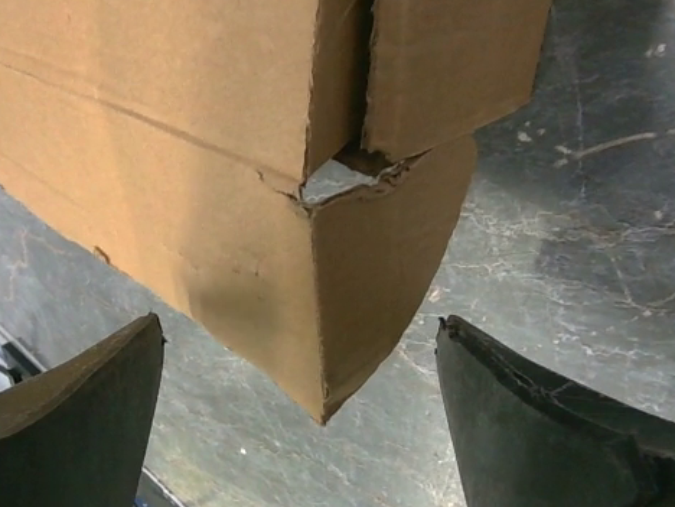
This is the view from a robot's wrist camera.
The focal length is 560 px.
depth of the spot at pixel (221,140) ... 11 cm
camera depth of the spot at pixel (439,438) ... 21 cm
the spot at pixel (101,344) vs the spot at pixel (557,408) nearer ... the spot at pixel (557,408)
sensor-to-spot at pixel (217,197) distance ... 12 cm
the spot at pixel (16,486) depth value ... 7 cm
